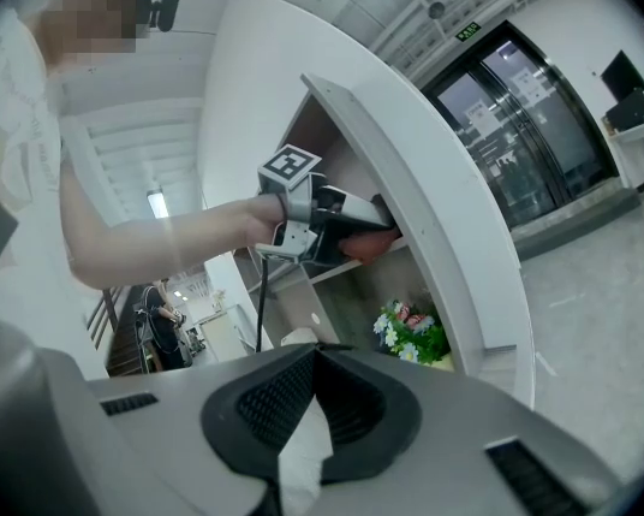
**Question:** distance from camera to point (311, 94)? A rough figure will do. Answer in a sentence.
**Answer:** Point (311, 94) lies at roughly 9 inches from the camera.

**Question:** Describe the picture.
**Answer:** A person's arm reaches a hand-held gripper with a black-and-white marker into a white shelf unit, with flowers on a lower shelf and glass doors in the background.

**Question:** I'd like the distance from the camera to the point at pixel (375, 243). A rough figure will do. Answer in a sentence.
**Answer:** The distance between the lens and the point at pixel (375, 243) is 9 inches.

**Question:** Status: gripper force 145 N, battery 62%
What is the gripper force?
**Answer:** 145 N

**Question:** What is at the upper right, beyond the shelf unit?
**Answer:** It is a set of dark-framed glass doors.

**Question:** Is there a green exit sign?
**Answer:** Yes, a green sign hangs above the doors.

